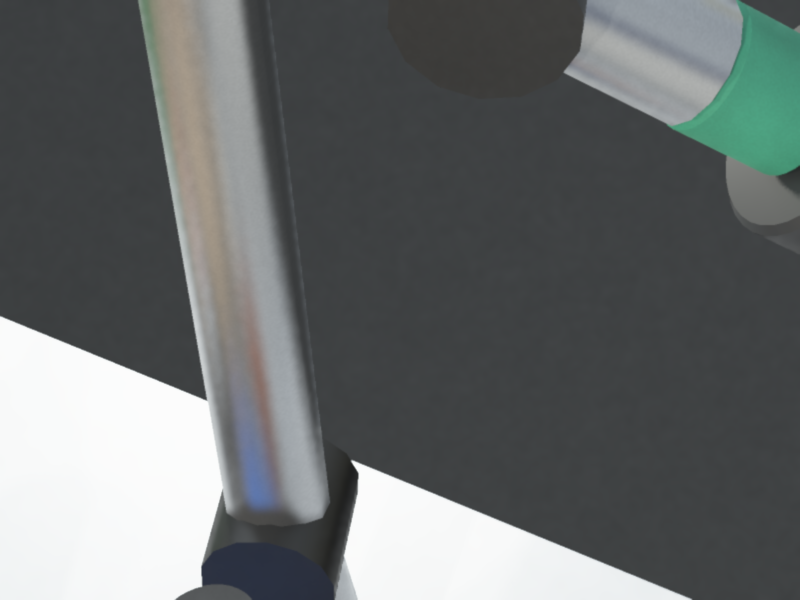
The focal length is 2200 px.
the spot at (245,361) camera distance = 77 centimetres
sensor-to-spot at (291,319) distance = 77 centimetres
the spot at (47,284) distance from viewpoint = 234 centimetres
